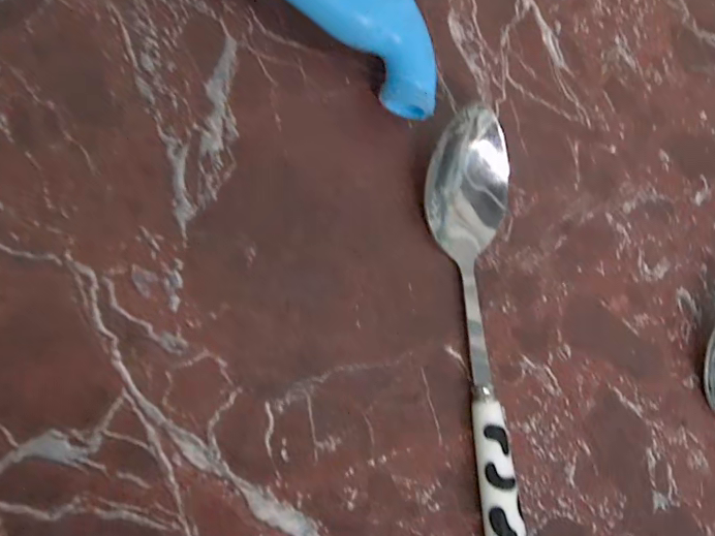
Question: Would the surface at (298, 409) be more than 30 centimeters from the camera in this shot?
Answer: No

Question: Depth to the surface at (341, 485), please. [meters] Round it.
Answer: 0.23 meters

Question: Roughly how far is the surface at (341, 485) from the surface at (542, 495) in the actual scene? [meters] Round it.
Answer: 0.08 meters

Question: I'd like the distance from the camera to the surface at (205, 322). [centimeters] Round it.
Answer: 22 centimeters

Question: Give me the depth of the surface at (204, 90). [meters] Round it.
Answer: 0.23 meters

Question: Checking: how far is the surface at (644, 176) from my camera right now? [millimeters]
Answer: 317 millimeters

